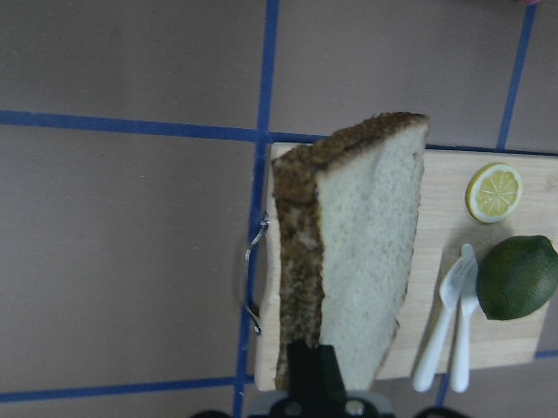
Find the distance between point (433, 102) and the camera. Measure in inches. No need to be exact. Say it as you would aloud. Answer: Sixteen inches.
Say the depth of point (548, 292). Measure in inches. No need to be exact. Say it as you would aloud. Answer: Sixteen inches.
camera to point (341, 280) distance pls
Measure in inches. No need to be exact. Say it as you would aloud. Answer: Six inches.
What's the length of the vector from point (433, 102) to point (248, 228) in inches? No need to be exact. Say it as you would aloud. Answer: Eight inches.
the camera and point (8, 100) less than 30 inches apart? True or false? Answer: True.
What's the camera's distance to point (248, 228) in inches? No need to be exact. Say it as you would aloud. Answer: Fifteen inches.
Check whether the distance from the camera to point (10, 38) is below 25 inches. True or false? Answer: True.
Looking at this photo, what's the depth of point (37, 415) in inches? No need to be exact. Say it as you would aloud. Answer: Fifteen inches.
